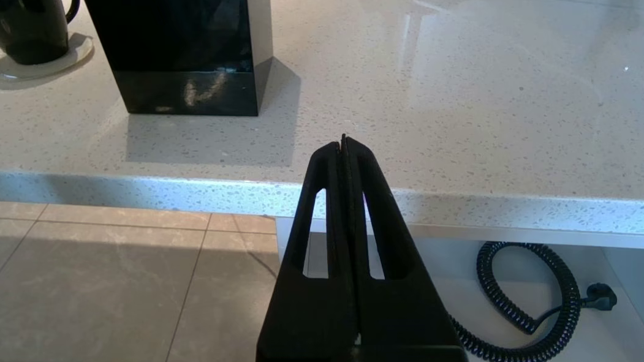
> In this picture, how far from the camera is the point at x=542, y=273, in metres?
about 0.734 m
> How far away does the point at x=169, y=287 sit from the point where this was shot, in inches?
about 47.0 in
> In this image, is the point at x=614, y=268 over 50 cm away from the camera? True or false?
true
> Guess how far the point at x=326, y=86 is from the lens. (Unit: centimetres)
about 41.6 cm
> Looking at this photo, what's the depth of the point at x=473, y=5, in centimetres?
about 57.8 cm
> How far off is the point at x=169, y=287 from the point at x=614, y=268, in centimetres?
about 111.5 cm
